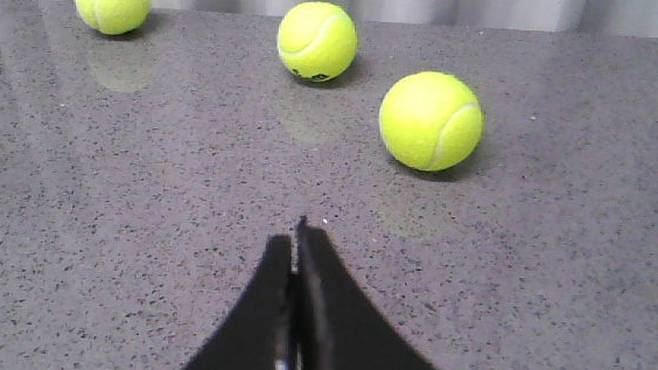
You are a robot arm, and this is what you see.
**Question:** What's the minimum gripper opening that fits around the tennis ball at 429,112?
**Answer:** around 6.5 cm

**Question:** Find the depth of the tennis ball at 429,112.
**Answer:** around 36.0 cm

